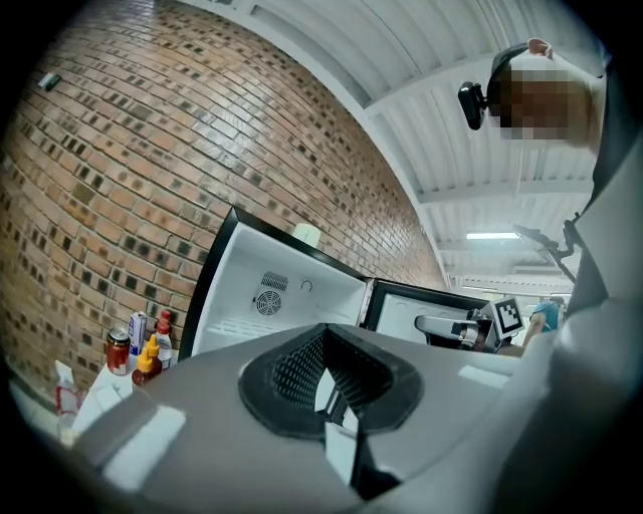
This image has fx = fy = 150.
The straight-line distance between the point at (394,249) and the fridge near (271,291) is one hundred twenty-three centimetres.
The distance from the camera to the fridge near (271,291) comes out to forty-seven centimetres.
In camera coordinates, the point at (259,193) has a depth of fifty-seven centimetres.
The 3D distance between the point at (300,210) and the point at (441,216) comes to two hundred seventy-one centimetres.
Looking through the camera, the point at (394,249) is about one hundred thirty-six centimetres away.
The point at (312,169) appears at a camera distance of seventy-four centimetres.
